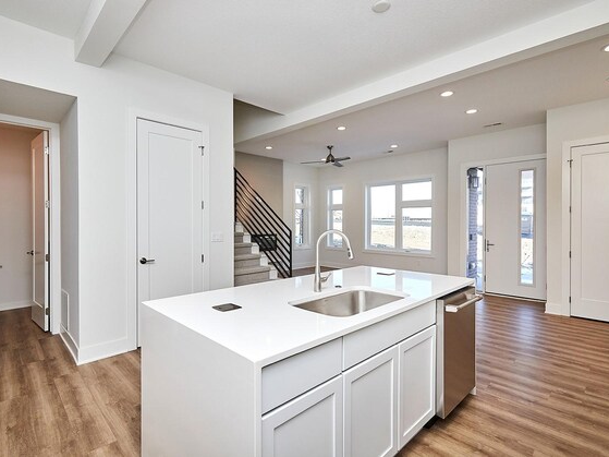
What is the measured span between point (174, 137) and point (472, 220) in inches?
208

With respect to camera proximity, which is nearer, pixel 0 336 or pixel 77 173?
pixel 77 173

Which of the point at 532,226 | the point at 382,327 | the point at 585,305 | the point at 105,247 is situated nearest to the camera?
the point at 382,327

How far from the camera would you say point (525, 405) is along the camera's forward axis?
7.98ft

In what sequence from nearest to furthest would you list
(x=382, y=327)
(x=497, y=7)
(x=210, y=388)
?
(x=210, y=388)
(x=382, y=327)
(x=497, y=7)

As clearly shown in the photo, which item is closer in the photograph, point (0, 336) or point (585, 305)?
point (0, 336)

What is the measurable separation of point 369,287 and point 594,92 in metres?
4.14

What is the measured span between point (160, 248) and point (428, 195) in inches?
235

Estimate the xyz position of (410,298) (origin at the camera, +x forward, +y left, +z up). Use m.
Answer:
(1.95, -0.61, -0.41)

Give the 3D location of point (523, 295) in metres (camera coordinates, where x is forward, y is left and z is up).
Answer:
(5.67, -3.62, -1.11)

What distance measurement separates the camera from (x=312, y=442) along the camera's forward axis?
1.26 meters

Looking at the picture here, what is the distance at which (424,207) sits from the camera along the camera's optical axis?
24.9 feet

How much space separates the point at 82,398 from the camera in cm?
235

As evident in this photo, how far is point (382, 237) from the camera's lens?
27.4ft

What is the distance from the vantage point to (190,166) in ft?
12.0

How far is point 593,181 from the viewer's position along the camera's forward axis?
4495mm

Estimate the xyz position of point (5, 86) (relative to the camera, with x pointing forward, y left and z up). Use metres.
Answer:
(2.68, 2.52, 1.19)

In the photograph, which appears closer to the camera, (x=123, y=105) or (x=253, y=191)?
(x=123, y=105)

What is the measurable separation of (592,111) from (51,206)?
6796 millimetres

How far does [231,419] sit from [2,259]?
17.4ft

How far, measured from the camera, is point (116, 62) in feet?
10.2

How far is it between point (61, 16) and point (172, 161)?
146 cm

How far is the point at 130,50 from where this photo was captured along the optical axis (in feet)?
10.0
